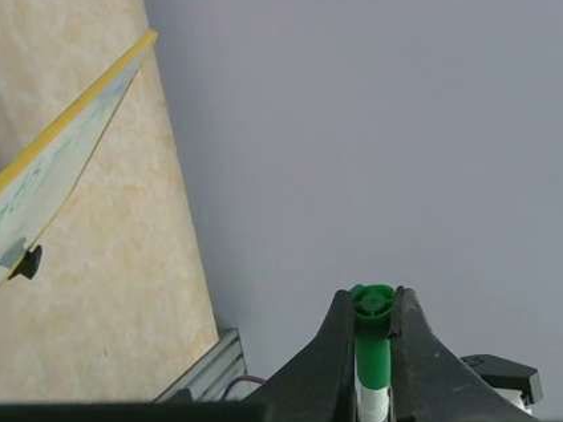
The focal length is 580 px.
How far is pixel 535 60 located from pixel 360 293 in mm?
780

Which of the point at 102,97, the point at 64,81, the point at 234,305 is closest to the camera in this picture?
the point at 102,97

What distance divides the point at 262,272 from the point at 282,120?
0.249 m

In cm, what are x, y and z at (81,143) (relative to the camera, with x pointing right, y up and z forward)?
(-14.2, 4.8, 44.8)

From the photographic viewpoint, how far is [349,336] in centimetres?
10.8

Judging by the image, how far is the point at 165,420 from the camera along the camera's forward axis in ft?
0.114

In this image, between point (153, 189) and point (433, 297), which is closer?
point (153, 189)

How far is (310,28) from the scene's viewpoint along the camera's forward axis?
0.889 metres

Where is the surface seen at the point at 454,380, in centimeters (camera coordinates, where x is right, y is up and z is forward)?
(2.6, -2.5, 8.2)

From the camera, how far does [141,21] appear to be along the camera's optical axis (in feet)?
2.881

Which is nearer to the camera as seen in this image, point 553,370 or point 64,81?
point 64,81

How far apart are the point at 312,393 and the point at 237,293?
90.2 centimetres

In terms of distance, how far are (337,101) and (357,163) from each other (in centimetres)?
10.1

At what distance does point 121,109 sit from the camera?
77.6 centimetres

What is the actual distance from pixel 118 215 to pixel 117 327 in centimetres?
13.4

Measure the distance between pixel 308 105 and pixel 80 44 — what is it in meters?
0.332

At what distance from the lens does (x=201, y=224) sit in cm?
96.7

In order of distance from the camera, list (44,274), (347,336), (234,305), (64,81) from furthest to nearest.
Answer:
(234,305) → (64,81) → (44,274) → (347,336)

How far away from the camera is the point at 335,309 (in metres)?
0.123

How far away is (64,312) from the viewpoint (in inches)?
23.58

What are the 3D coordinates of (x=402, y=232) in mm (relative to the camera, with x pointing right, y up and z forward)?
(191, -34, 884)

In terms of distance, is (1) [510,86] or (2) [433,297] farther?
(2) [433,297]

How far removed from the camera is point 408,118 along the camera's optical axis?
860mm
